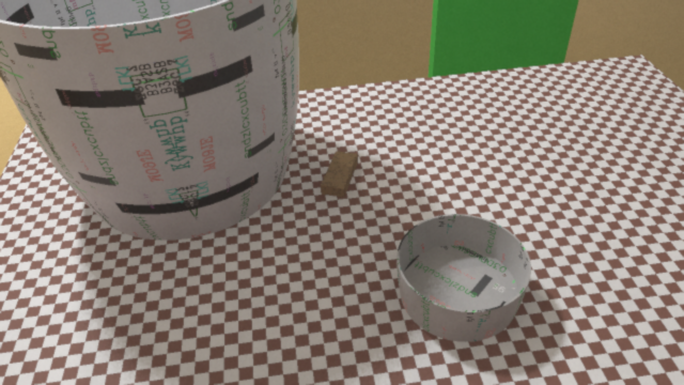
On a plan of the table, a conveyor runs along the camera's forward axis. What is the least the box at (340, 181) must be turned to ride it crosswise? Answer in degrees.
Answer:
75
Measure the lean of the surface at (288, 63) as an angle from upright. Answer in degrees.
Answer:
3
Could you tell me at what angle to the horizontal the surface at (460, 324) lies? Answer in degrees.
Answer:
85
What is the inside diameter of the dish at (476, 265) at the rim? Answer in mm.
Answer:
99
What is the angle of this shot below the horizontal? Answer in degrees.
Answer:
41
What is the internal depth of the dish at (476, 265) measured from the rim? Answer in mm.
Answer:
33
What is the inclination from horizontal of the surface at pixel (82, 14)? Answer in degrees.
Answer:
87
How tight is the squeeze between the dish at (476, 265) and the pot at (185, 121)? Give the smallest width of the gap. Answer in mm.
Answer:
140
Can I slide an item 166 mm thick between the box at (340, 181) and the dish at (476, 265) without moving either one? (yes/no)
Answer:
No
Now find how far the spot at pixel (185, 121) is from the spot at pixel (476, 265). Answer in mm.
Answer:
262
